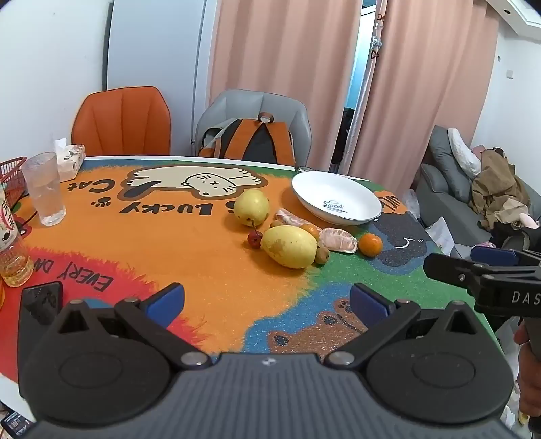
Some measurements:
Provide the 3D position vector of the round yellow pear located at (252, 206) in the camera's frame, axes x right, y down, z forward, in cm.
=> (-2.5, -3.0, 40.9)
